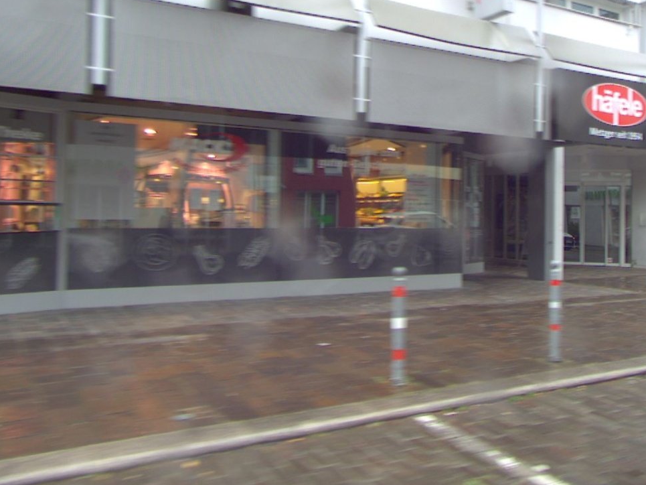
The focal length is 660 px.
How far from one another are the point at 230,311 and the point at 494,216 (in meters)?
13.0

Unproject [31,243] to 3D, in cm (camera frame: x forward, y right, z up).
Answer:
(843, -363, -1)

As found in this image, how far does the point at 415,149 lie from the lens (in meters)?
11.7

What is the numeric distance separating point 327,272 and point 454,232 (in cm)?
263

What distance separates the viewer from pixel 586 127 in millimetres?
9555

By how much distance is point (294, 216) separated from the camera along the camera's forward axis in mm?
10426

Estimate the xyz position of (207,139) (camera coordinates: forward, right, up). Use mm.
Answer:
(9569, -1673, 1432)

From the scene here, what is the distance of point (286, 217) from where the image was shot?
1031 centimetres

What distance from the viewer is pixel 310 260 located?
33.7 ft

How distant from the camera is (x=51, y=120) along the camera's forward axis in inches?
337

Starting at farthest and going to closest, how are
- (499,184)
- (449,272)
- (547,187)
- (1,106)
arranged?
(499,184), (547,187), (449,272), (1,106)

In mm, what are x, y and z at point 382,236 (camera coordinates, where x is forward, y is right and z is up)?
(10953, 998, 94)

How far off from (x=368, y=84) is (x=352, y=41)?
1.77ft

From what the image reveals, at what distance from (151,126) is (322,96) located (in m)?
6.16

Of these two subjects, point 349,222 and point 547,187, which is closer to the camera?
point 349,222

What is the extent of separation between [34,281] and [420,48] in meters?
5.62

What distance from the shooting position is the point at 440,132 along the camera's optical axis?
11.5 meters

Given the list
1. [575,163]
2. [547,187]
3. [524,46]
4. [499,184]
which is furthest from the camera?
[499,184]

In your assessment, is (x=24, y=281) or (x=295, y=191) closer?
(x=24, y=281)

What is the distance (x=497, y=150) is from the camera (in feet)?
56.9

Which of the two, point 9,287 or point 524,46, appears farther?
point 524,46

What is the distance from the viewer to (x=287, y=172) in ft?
33.8

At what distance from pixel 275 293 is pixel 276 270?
407 mm
